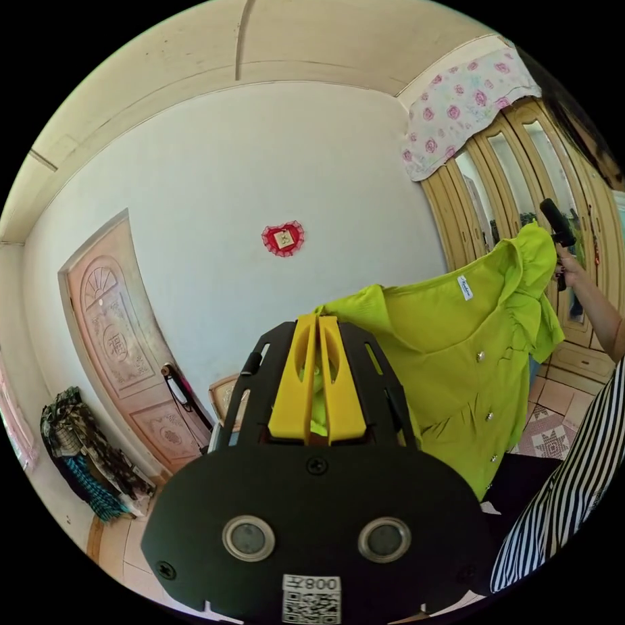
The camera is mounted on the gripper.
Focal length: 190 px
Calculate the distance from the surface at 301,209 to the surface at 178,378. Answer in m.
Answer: 1.606 m
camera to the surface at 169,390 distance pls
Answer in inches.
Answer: 46.1 in
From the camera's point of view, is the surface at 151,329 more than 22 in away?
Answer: Yes
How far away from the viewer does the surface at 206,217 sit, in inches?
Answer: 46.7 in
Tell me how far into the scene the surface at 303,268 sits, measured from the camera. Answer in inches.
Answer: 55.6 in
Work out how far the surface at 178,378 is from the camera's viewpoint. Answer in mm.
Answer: 1184 mm
